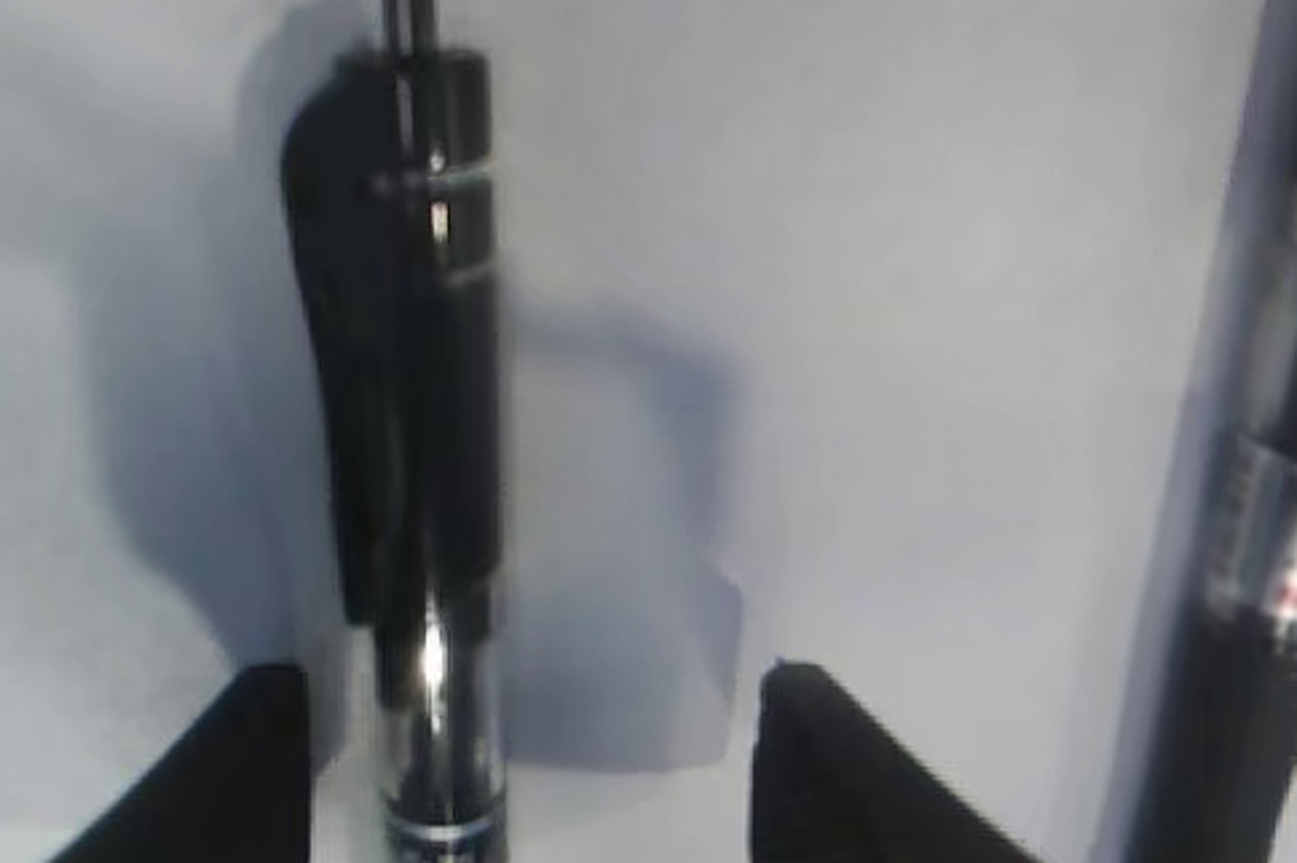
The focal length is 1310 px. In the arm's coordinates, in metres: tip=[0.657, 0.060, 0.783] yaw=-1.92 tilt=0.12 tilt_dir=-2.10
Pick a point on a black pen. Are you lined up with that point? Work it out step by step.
Black pen: at (384, 164)
Spot straight below the gripper: (527, 737)
Gap right in the image ~ -0.013 m
Gap up in the image ~ 0.055 m
Image right, in the arm's axes = (cos(yaw), sin(yaw)) = (cos(-1.92), sin(-1.92)) = (-0.342, -0.940)
Image up, in the arm's axes = (-sin(yaw), cos(yaw)) = (0.940, -0.342)
Move = gap right * image right + gap up * image up = -0.013 * (-0.342, -0.940) + 0.055 * (0.940, -0.342) = (0.056, -0.007) m
Target = tip + move = (0.657, 0.060) + (0.056, -0.007) = (0.713, 0.053) m
Distance to move = sqrt(0.056**2 + (-0.007)**2) = 0.056 m
Lined up (within 0.02 m)? 0.056 >= 0.02, so no
